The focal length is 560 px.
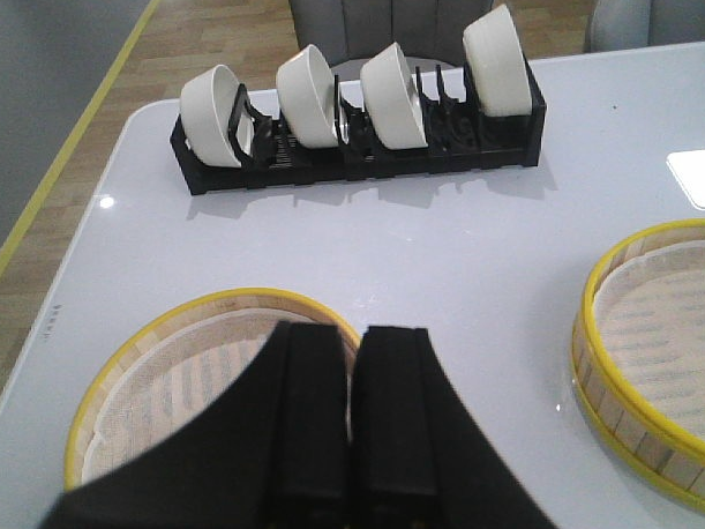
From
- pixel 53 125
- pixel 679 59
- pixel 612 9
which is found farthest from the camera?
pixel 53 125

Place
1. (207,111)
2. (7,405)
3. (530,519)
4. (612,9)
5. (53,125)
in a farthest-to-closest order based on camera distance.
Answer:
1. (53,125)
2. (612,9)
3. (207,111)
4. (7,405)
5. (530,519)

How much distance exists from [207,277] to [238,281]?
3.4cm

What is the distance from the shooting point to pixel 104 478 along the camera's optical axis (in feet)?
0.223

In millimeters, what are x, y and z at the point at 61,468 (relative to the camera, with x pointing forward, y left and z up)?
(455, 228, -159)

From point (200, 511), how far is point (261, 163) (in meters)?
0.610

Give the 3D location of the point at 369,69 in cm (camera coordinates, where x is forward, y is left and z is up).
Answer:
(59.5, -1.8, 20.7)

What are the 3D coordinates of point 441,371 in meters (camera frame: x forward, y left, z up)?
(0.101, -0.016, -0.019)

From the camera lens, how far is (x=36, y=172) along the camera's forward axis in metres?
2.072

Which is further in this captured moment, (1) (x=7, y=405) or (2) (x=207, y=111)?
(2) (x=207, y=111)

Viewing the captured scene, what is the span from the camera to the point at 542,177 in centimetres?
62.2

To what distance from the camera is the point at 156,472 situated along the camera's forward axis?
6.9 centimetres

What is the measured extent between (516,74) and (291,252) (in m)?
0.294

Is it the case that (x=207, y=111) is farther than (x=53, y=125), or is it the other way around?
(x=53, y=125)

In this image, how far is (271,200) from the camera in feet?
2.112

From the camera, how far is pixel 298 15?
4.176ft

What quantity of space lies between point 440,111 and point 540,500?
449 millimetres

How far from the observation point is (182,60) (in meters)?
2.691

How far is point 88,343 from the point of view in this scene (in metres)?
0.534

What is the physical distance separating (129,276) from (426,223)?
1.024ft

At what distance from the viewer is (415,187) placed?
0.634 meters

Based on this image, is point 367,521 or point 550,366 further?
point 550,366

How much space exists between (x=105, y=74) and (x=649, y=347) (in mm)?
2771
